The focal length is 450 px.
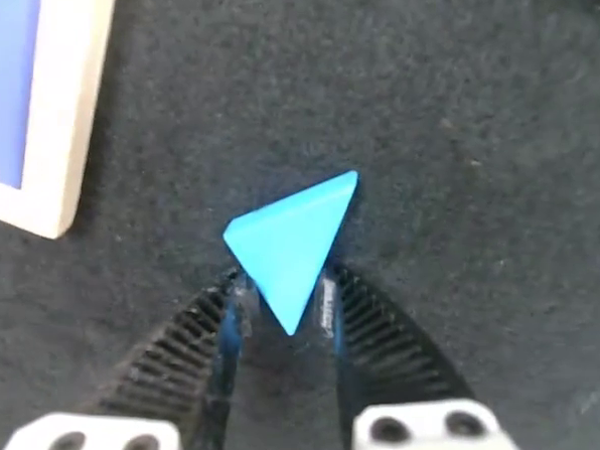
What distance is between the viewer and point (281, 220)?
0.351 ft

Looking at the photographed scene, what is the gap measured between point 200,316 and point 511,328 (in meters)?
0.076

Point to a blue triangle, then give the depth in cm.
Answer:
(290, 232), 10.8 cm

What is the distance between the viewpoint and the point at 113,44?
9.5 centimetres

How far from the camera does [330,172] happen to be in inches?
3.97

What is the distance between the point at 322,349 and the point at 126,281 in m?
0.057

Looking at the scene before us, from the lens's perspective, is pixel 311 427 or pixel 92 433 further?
pixel 311 427

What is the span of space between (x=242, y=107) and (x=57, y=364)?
0.346ft

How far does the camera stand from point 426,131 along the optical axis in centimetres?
9.2

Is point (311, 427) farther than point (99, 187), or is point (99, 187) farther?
point (311, 427)

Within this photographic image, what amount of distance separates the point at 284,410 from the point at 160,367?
0.196ft

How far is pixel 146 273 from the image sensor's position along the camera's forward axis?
12.1cm

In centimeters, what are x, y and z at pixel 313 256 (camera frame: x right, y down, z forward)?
(0.3, 0.8, 11.1)

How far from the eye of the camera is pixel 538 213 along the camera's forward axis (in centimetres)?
9.7

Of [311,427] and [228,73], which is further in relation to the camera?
[311,427]

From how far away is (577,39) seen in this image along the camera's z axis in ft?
0.268

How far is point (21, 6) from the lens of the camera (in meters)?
0.091

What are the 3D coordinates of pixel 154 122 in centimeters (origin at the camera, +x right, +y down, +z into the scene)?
(-3.2, -2.3, 10.1)
